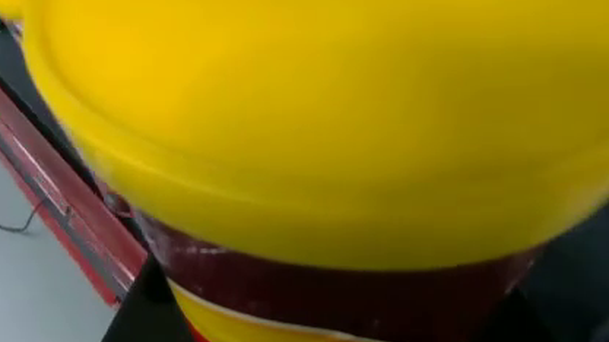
Operator: Estimate how far the spot at pixel (63, 247) lies from the spot at pixel (82, 189) in the physical scene.
Options: 1097 millimetres | 3692 millimetres | 2463 millimetres | 1644 millimetres
Robot: 1097 millimetres
Operator: Estimate how far the spot at pixel (22, 143) lies from the spot at pixel (44, 149) in the physical scene.
Options: 25 millimetres | 36 millimetres
Robot: 36 millimetres
Operator: Estimate how far the spot at pixel (79, 179) lies from the spot at pixel (126, 265) in the physical scene.
Options: 163 millimetres | 104 millimetres
Robot: 104 millimetres
Operator: When you look at this photo, can you tell me which of the two, the spot at pixel (63, 247) or the spot at pixel (82, 189), is positioned farther away from the camera that took it?
Options: the spot at pixel (82, 189) | the spot at pixel (63, 247)
Robot: the spot at pixel (63, 247)
